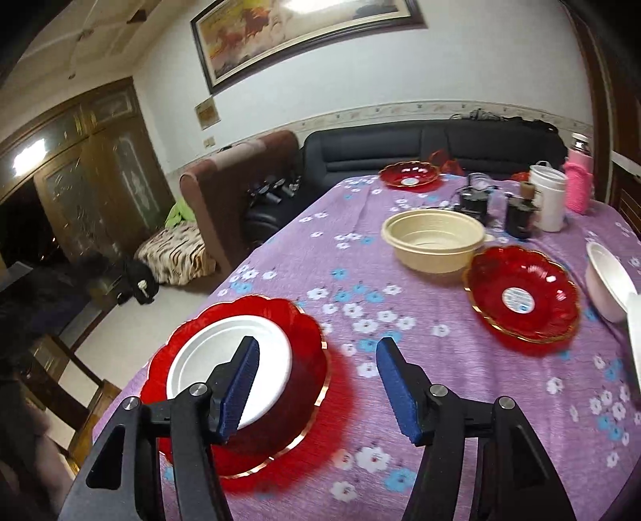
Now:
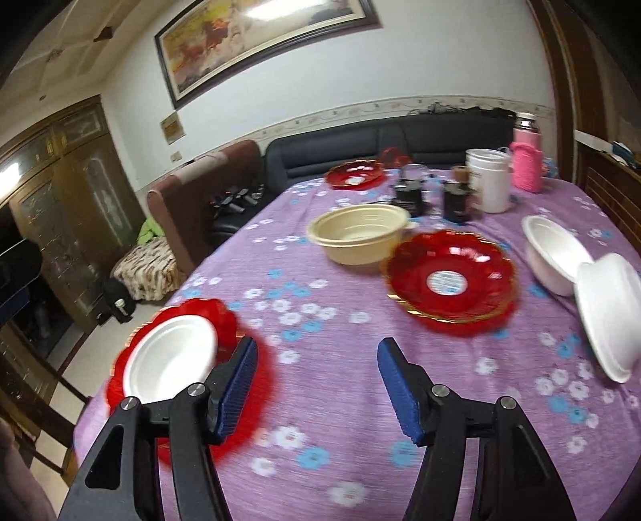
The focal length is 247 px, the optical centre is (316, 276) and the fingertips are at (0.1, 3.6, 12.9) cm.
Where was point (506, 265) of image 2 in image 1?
[570, 288]
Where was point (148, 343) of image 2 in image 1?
[197, 343]
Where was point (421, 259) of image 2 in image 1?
[496, 274]
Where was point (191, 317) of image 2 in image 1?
[252, 317]
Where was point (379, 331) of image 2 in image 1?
[461, 345]
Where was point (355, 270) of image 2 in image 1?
[430, 278]
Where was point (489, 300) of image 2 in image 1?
[556, 321]
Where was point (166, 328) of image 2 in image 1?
[219, 328]
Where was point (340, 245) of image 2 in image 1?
[419, 251]
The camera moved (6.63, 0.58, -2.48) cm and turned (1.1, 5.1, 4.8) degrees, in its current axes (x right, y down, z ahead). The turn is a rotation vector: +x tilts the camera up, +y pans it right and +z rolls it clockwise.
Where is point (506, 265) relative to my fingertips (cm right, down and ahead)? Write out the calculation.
Same point in image 1: (570, 288)
Lens distortion: too large to triangulate
Depth ~ 22.3 cm
Right of the camera ~ 22.0 cm
Down from the camera ~ -1.2 cm
From the fingertips = (right, down, depth) - fingertips = (22.0, -1.2, 22.3) - (0.1, 3.6, 12.9) = (21.9, -4.8, 9.4) cm
Between the fingers? no
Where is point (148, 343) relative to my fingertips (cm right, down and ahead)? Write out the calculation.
Same point in image 1: (197, 343)
Lens distortion: too large to triangulate
Depth ~ 24.7 cm
Right of the camera ~ -21.0 cm
Down from the camera ~ 8.4 cm
From the fingertips = (right, down, depth) - fingertips = (-21.0, 8.4, 24.7) - (0.1, 3.6, 12.9) = (-21.1, 4.8, 11.8) cm
Between the fingers? no
